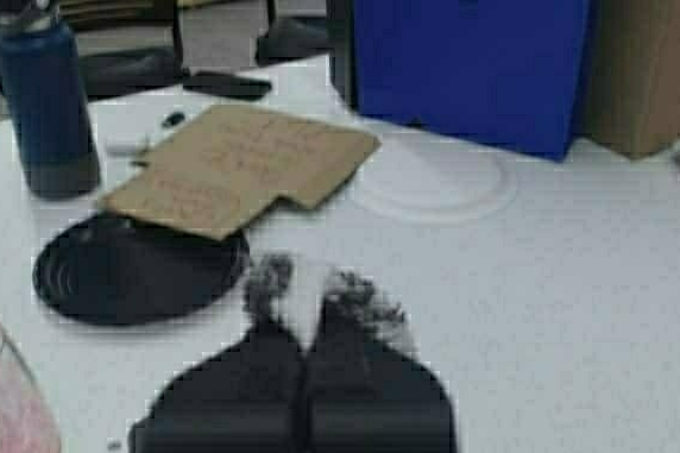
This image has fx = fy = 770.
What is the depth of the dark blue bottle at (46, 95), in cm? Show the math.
Physical size ≈ 8.0 cm
Edges: (8, 103), (82, 89)
Size in the image = √((82 - 8)² + (103 - 89)²) = 75 px
Depth = focal length · physical size / size in the image = 770 · 8.0 / 75 = 82.1 cm
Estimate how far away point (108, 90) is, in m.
1.91
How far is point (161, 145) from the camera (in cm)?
97.8
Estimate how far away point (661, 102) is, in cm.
90.5
